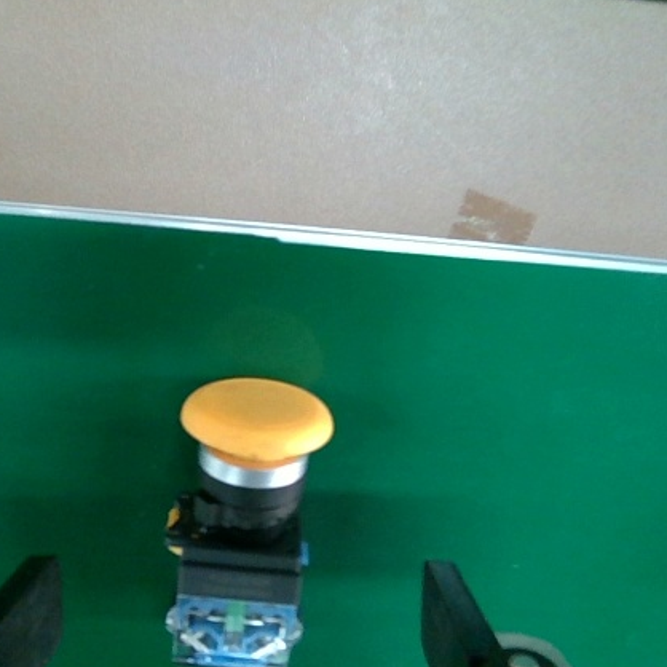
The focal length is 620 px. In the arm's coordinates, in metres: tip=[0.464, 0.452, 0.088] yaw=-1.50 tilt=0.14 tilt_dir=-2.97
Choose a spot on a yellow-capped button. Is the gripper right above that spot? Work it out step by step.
Yellow-capped button: at (256, 418)
Spot straight below the gripper: (247, 576)
Offset right in the image ≈ 0.003 m
Offset up in the image ≈ 0.043 m
Image right, in the arm's axes = (cos(yaw), sin(yaw)) = (cos(-1.50), sin(-1.50)) = (0.071, -0.997)
Image up, in the arm's axes = (-sin(yaw), cos(yaw)) = (0.997, 0.071)
Move = offset right × image right + offset up × image up = 0.003 × (0.071, -0.997) + 0.043 × (0.997, 0.071) = (0.043, 0.000) m
Goal = tip + move = (0.464, 0.452) + (0.043, 0.000) = (0.507, 0.452) m
Distance to move = √(0.043² + 0.000²) = 0.043 m
Lined up (within 0.02 m)? 0.043 ≥ 0.02, so no
